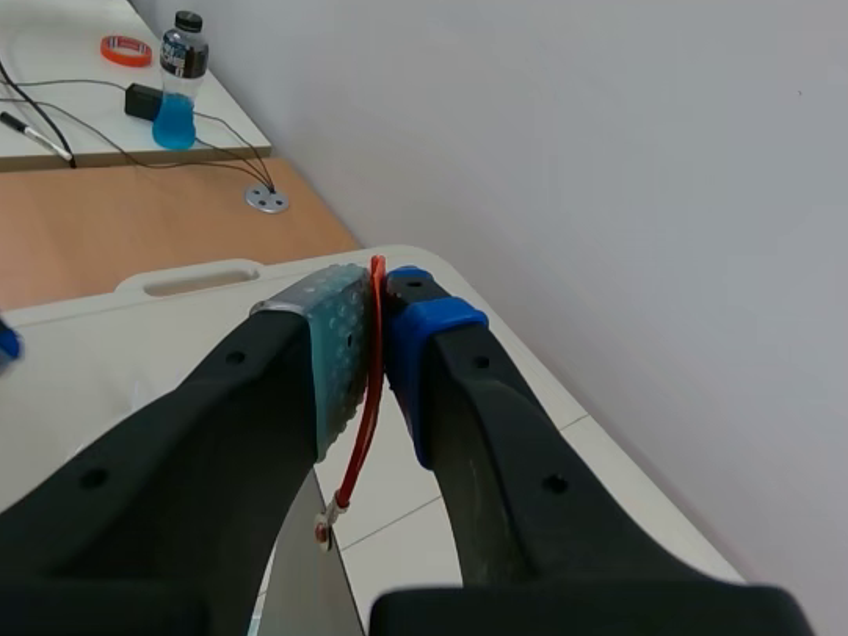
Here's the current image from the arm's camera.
Prompt: If you swept your gaze across the photo from one side edge to the other, which edge, right or left, should you start from to reach the blue solution as late as possible?
Response: right

Prompt: If you had to point to where the bottle at (184, 46) isn't, would you point right or left of centre?
Response: right

Prompt: Which border of the image, right or left, is farther from the bottle at (184, 46)?
Response: right

Prompt: Which of the image's two halves, left or right, should you print if you want the blue solution in the print?
Response: left

